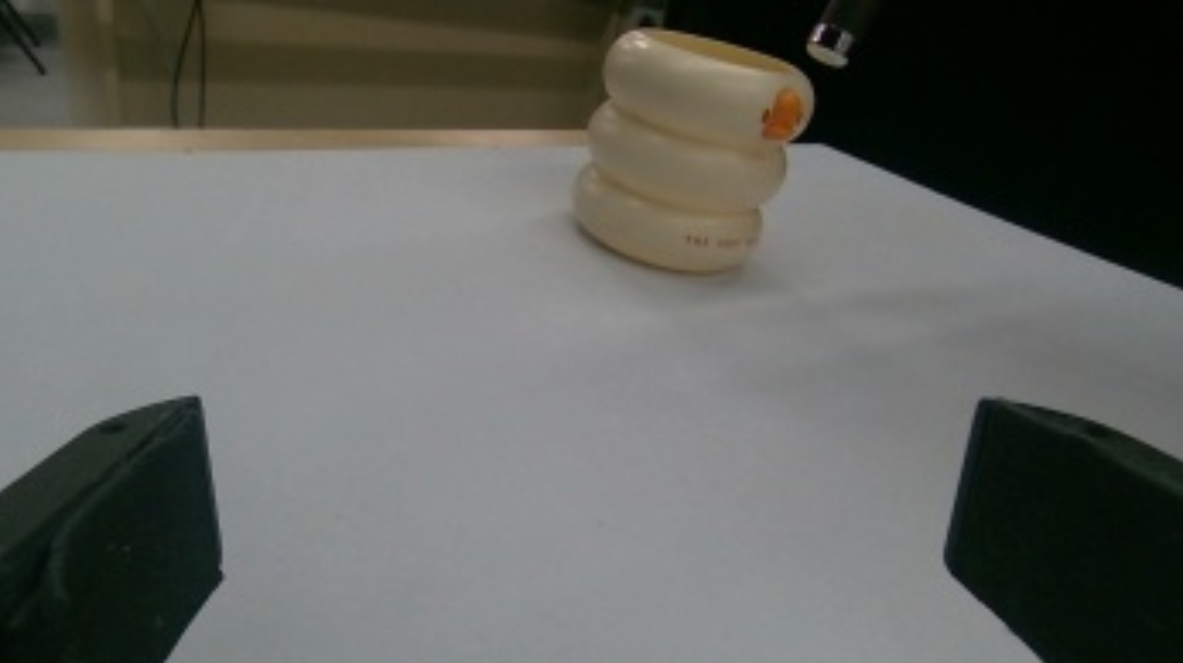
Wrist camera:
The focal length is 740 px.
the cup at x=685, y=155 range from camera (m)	0.340
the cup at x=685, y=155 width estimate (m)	0.096
